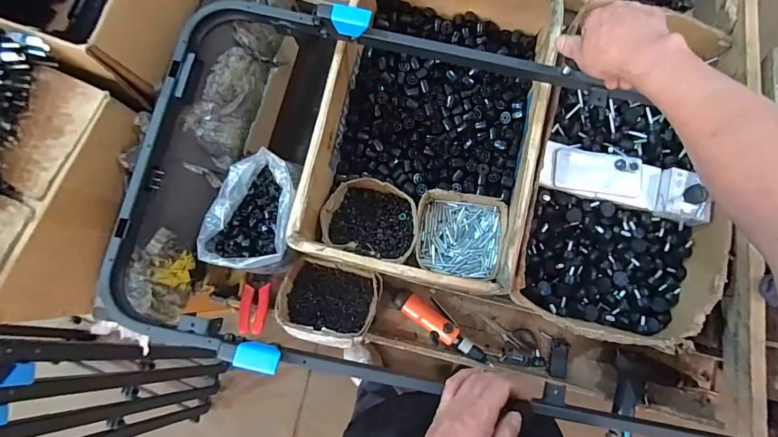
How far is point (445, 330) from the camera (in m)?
0.76
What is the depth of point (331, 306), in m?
0.69
